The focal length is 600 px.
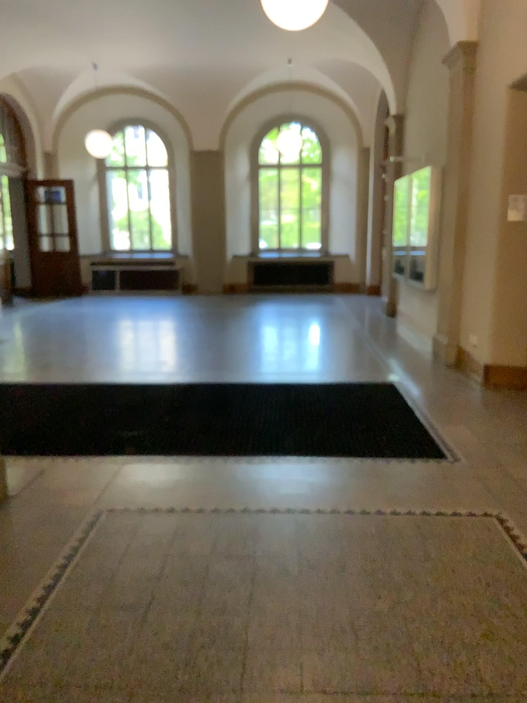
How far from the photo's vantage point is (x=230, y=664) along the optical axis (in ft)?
6.72

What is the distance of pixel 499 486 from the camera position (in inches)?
135

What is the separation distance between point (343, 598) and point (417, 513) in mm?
861

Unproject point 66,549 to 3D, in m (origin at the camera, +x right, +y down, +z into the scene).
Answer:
(-0.92, 0.96, 2.79)

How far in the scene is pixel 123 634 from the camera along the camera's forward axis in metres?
2.20

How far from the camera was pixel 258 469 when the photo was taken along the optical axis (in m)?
3.68

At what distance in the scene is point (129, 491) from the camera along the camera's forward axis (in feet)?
11.1

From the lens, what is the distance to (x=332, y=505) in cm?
320

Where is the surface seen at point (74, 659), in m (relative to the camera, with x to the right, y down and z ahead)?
(-0.66, 1.10, 2.08)

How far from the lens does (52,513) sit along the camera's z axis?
3.14 metres

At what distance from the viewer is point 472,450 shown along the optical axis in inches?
156

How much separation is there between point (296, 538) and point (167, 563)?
0.62 meters

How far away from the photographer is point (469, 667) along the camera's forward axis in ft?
6.64

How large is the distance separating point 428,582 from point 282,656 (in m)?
0.76

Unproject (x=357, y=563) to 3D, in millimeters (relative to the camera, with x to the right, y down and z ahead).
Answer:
(420, 975, 2654)
